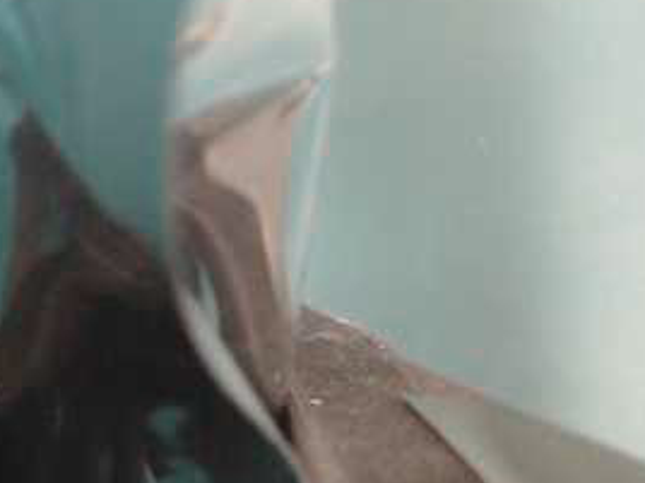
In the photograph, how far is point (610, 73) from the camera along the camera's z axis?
19.4 cm

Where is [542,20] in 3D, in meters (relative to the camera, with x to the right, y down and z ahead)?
(0.028, -0.028, 0.198)

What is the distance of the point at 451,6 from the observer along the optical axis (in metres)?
0.20

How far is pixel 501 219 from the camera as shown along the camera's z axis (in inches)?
7.09

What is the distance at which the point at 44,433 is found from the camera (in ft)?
0.39

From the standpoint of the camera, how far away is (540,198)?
7.19 inches

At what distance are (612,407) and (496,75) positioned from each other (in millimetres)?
46

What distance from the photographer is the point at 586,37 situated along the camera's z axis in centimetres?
19.7

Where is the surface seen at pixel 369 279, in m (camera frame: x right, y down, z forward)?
(0.005, 0.004, 0.175)

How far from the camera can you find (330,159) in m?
0.18

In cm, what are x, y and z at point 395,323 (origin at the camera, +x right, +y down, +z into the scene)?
(0.8, 0.9, 17.0)

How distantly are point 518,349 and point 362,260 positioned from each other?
0.80 inches

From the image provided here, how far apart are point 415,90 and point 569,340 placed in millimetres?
37

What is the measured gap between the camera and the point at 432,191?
18.1 centimetres

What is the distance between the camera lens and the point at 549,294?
17.6 cm
